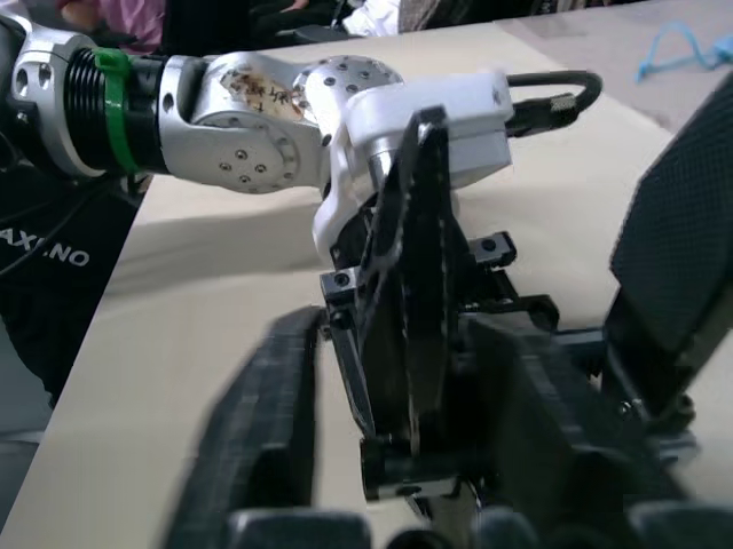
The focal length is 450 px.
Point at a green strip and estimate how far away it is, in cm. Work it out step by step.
Location: (110, 62)
Endpoints: (111, 49), (124, 168)
Span in the image = sqrt((124 - 111)**2 + (168 - 49)**2) = 120 px
Physical span ~ 5.2 cm
Distance = focal length * physical span / span in the image = 450 * 5.2 / 120 = 19.5 cm
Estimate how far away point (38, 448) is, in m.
0.175
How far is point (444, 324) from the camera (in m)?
0.073
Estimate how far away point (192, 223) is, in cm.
29.0
